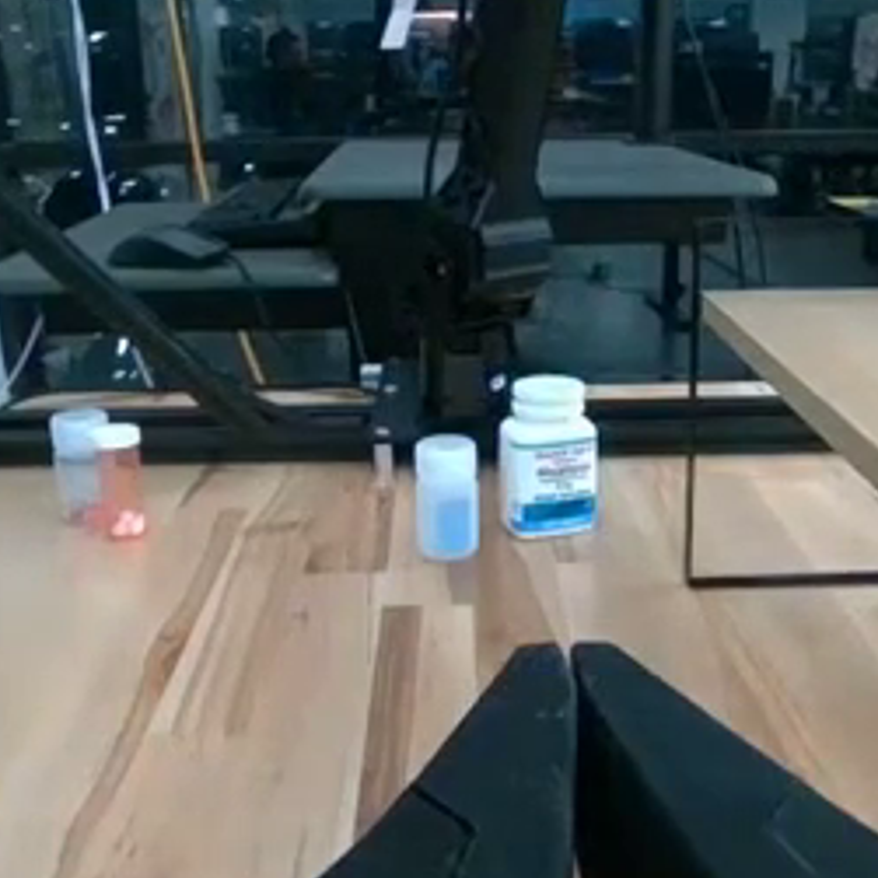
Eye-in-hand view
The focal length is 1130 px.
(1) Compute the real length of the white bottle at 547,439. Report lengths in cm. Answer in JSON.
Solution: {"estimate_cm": 8.6}
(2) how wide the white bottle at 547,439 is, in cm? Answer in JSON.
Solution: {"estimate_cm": 5.1}
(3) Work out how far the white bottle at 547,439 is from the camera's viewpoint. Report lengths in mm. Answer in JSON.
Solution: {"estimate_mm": 604}
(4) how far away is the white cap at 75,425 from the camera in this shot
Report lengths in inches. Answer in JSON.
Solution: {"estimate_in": 24.9}
